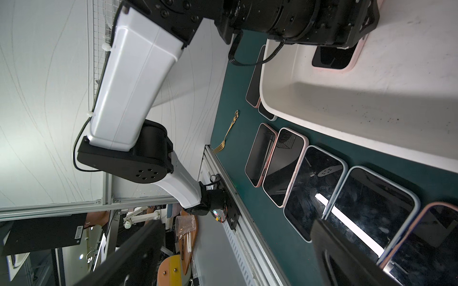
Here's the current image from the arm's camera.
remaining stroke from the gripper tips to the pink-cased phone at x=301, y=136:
22 cm
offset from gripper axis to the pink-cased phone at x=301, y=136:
right 13 cm, then down 4 cm
